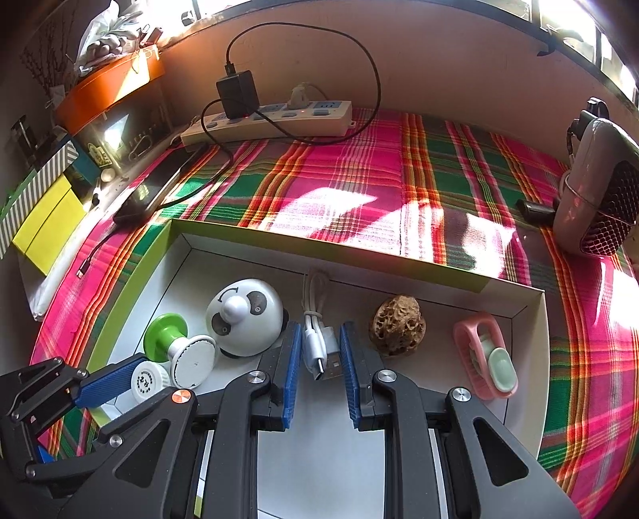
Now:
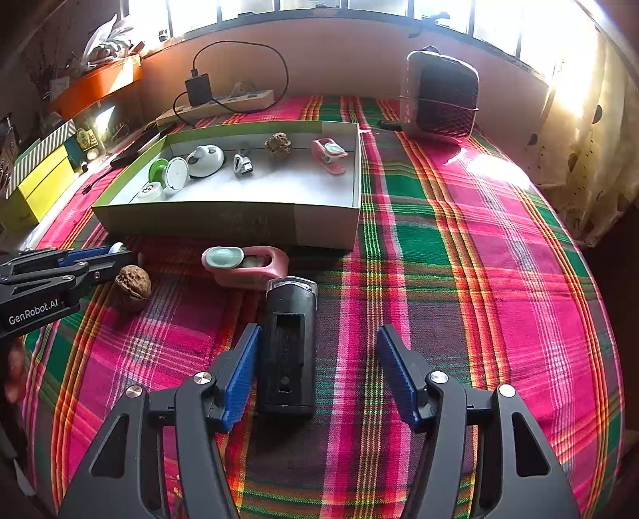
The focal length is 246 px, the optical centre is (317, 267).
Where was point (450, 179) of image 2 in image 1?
[594, 364]
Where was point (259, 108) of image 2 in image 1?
[332, 134]
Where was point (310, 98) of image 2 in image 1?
[405, 121]
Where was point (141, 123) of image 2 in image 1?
[170, 129]
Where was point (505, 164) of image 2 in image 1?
[629, 283]
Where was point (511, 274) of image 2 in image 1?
out of view
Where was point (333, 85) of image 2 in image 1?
[434, 102]
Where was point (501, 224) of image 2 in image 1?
out of view
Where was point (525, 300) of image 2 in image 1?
out of view
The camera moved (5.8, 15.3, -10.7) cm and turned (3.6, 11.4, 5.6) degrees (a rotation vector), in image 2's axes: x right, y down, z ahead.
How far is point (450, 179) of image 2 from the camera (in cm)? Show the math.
Match in image 1: (594, 364)
Lens distortion: too large to triangulate
Estimated depth ≈ 22.2 cm
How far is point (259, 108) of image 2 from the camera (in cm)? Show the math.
Match in image 1: (332, 134)
Lens distortion: too large to triangulate
Estimated depth ≈ 37.1 cm
